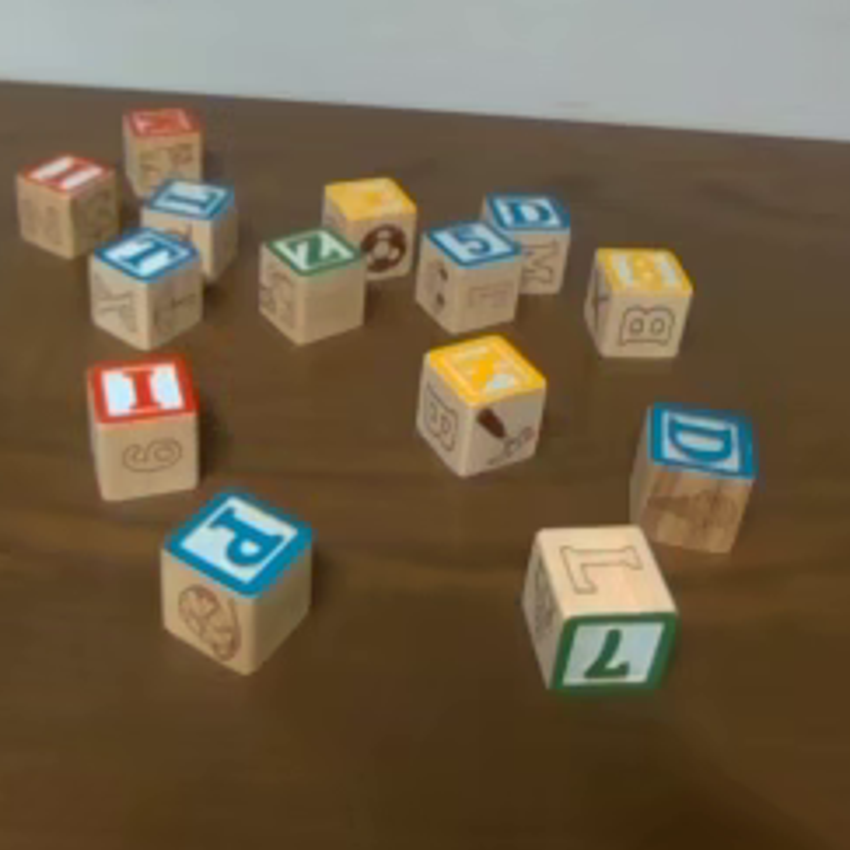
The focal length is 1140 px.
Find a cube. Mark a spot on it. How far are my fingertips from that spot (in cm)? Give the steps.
Where the fingertips would meet: pixel (332, 695), depth: about 9.5 cm
Cube: pixel (243, 547), depth: about 29.3 cm
Forward = object depth - fingertip depth = 29.3 - 9.5 = 19.8 cm
Right of the fingertips: about -2.3 cm
Down from the fingertips: about 3.4 cm
Distance = sqrt(forward^2 + right^2 + down^2) = sqrt(19.8^2 + (-2.3)^2 + 3.4^2) = 20.2 cm
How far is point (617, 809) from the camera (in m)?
0.27
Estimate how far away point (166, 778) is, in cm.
27.0
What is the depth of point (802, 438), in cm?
39.5
